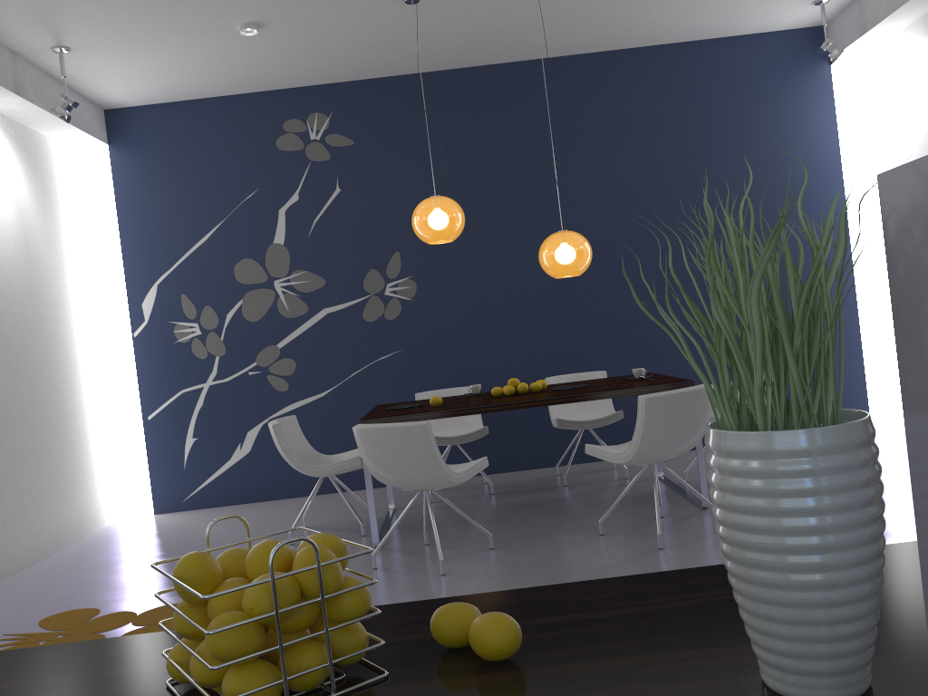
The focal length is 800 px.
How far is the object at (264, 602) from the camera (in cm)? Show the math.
Opposite edges: (242, 599), (300, 599)
Physical size ≈ 6.0 cm
Size in pixels = 300 - 242 = 58 px
Depth = focal length · physical size / size in pixels = 800 · 6.0 / 58 = 82.8 cm
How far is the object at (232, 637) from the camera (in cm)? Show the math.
Opposite edges: (205, 637), (265, 637)
Physical size ≈ 6.0 cm
Size in pixels = 265 - 205 = 60 px
Depth = focal length · physical size / size in pixels = 800 · 6.0 / 60 = 80.0 cm
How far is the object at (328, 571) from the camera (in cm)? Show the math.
Opposite edges: (309, 543), (309, 598)
Physical size ≈ 6.0 cm
Size in pixels = 598 - 543 = 55 px
Depth = focal length · physical size / size in pixels = 800 · 6.0 / 55 = 87.3 cm
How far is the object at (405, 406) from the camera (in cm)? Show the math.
Opposite edges: (387, 408), (427, 403)
Physical size ≈ 27.4 cm
Size in pixels = √((427 - 387)² + (408 - 403)²) = 40 px
Depth = focal length · physical size / size in pixels = 800 · 27.4 / 40 = 548.0 cm
